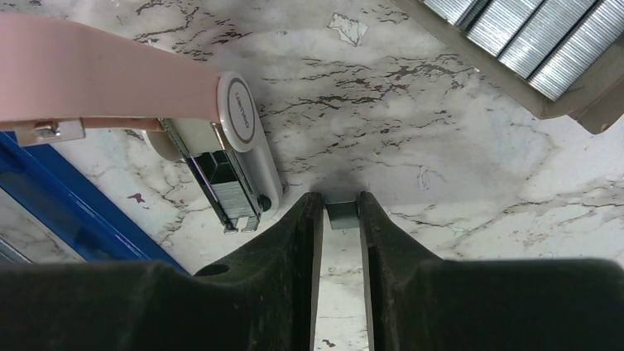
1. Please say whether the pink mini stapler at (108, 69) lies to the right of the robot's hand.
No.
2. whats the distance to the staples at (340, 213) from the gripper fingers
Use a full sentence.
Measured from the fingertips, the staples at (340, 213) is 7 millimetres away.
